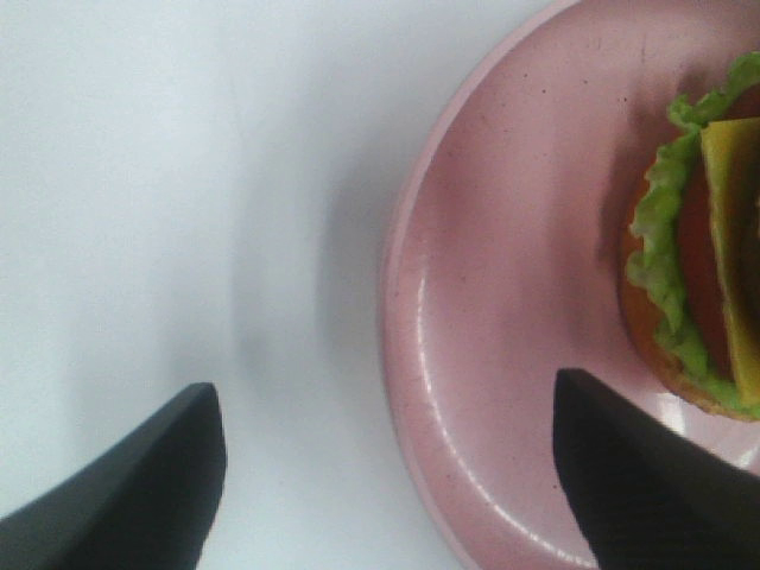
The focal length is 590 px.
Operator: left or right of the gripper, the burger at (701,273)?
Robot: right
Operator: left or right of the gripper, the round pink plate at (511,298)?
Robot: right
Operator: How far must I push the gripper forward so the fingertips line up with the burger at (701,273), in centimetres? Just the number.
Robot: 5.2
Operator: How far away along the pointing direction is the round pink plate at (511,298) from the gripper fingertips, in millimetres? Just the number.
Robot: 75
